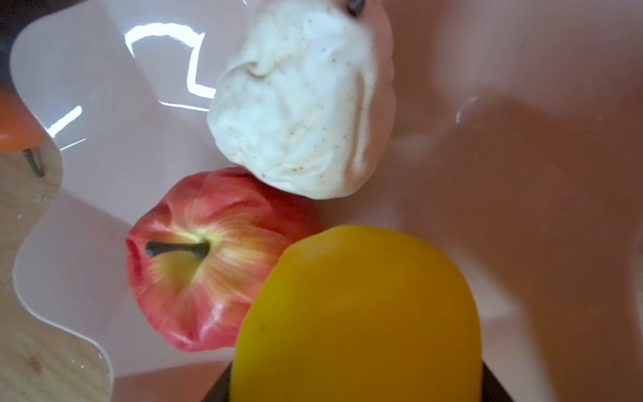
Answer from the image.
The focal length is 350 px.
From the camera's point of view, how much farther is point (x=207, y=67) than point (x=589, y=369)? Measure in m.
0.085
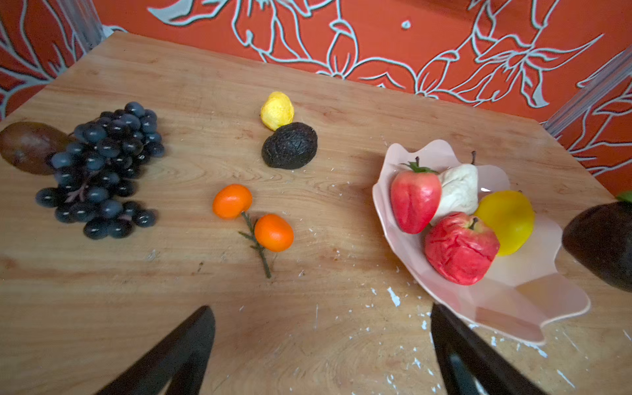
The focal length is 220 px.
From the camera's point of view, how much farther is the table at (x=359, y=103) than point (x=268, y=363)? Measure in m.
0.304
